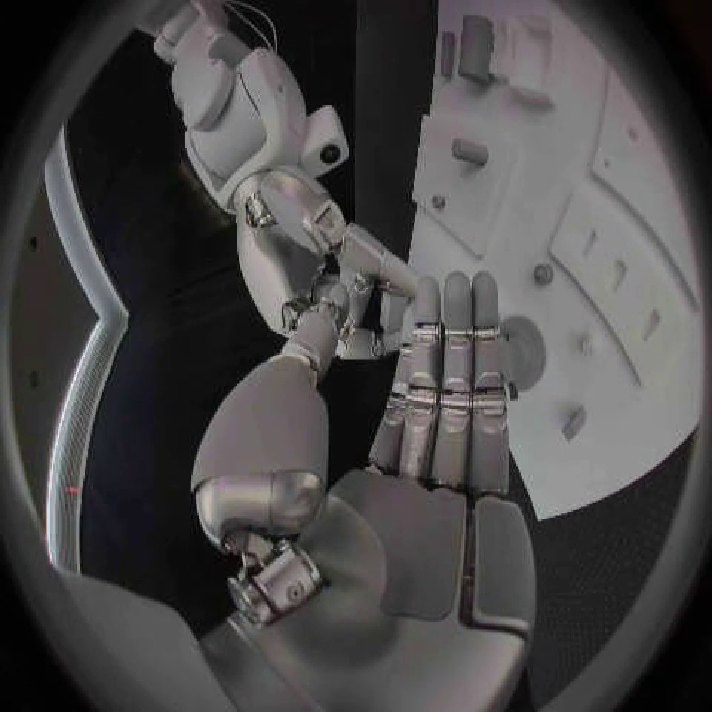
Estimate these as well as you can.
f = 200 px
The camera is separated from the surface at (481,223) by 15.9 cm.
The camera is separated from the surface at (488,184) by 13.6 cm.
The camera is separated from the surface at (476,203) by 15.6 cm.
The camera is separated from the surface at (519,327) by 15.0 cm.
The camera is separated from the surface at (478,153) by 12.3 cm.
